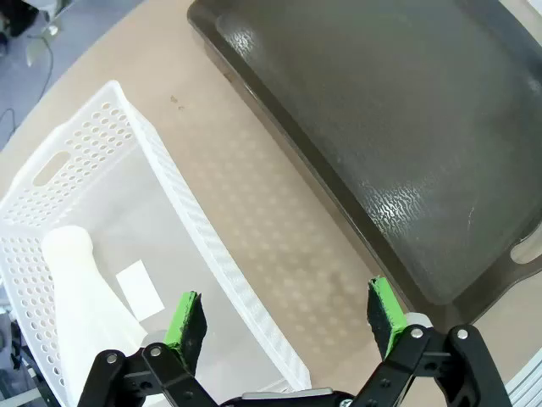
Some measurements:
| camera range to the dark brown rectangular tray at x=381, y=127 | 0.241 m. |
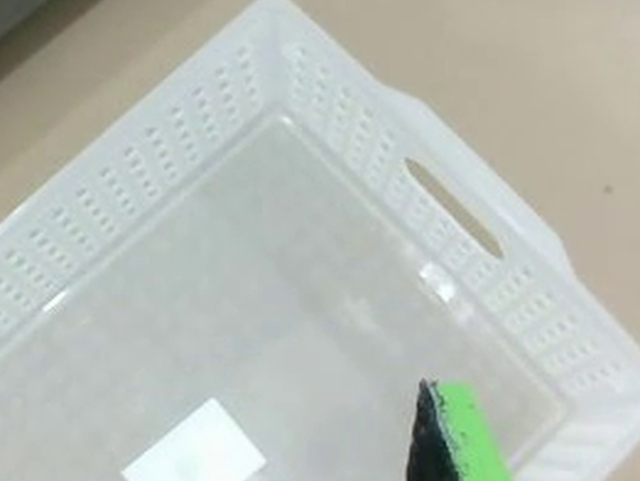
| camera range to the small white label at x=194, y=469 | 0.363 m. |
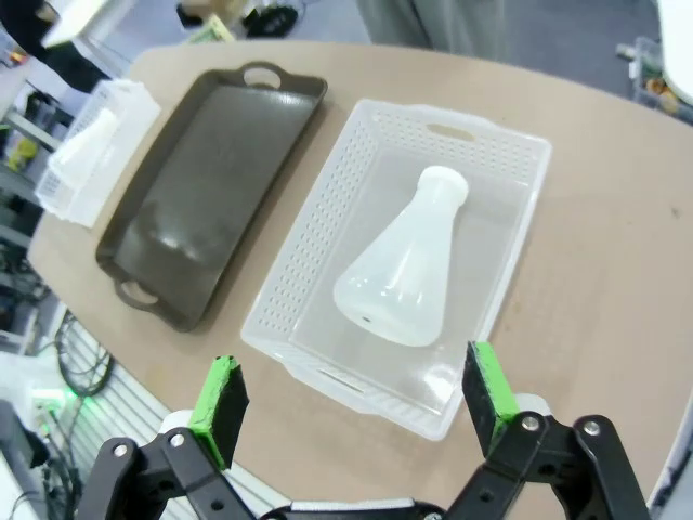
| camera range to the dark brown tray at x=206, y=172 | 0.559 m. |
